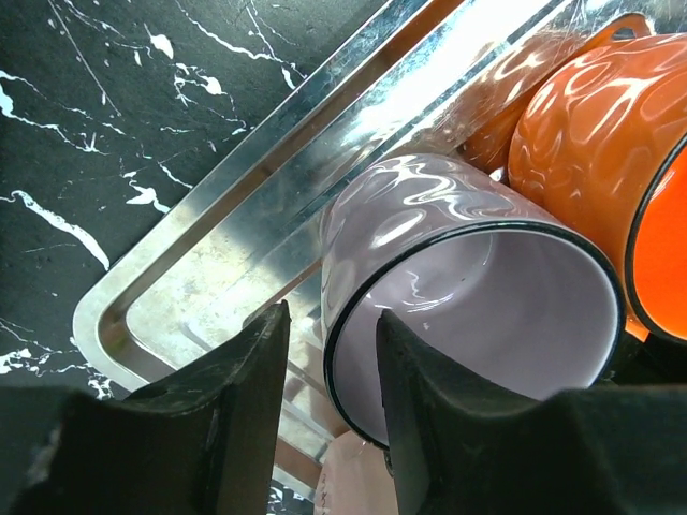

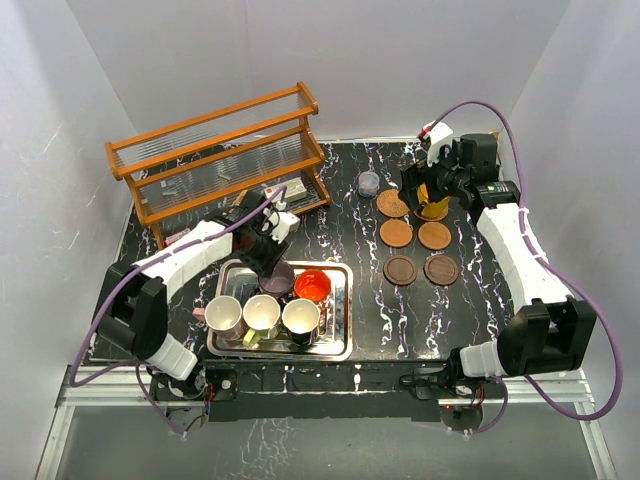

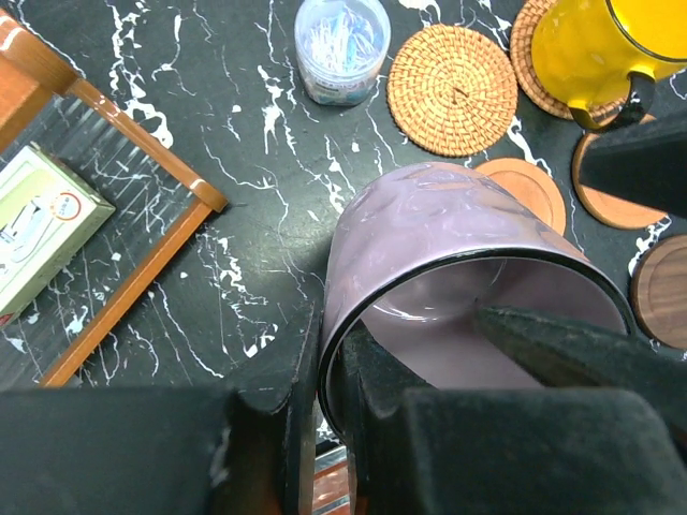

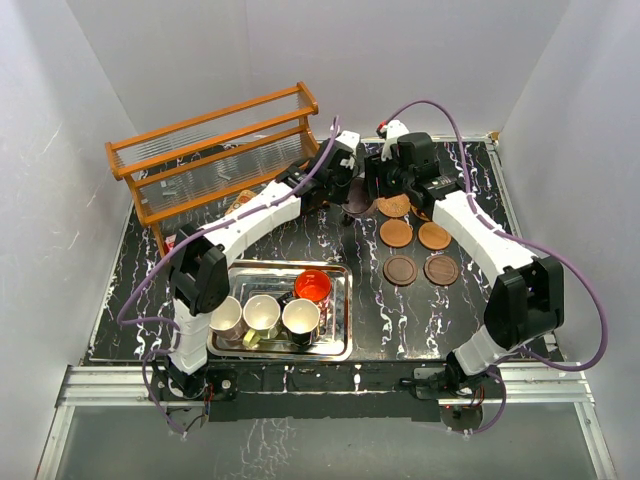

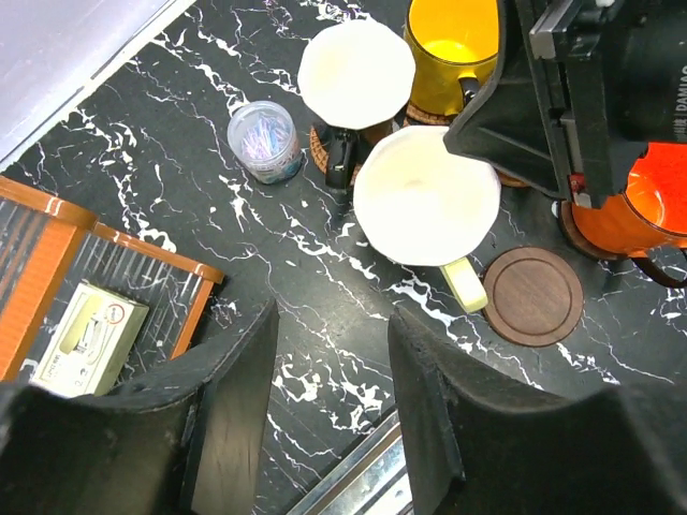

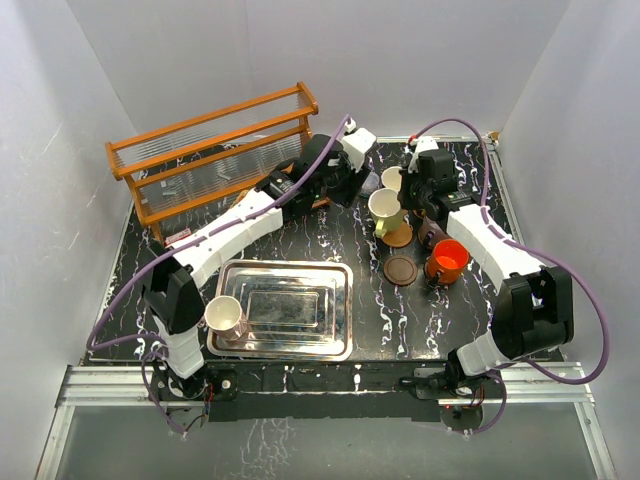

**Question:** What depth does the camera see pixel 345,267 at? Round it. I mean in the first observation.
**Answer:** Looks like 5 inches.

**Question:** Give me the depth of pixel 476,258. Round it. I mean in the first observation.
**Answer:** Approximately 8 inches.

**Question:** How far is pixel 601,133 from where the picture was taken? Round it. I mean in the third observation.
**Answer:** About 10 inches from the camera.

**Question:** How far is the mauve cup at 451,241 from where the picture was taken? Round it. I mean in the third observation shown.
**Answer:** I'd estimate 4 inches.

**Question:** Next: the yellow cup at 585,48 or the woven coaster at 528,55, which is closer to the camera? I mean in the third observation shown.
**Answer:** The yellow cup is in front.

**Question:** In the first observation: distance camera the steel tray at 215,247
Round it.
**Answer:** Somewhere near 8 inches.

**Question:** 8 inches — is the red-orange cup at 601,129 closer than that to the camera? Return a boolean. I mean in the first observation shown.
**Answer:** true

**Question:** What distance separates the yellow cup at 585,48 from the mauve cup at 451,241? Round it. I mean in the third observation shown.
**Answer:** Best guess: 9 inches.

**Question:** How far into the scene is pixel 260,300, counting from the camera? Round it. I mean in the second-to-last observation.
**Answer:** Roughly 15 inches from the viewpoint.

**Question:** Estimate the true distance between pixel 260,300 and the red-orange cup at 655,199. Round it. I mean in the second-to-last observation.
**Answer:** Estimated: 15 inches.

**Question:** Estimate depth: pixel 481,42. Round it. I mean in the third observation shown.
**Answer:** 12 inches, roughly.

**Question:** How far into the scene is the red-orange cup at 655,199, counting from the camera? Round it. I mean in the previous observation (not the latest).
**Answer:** Looks like 15 inches.

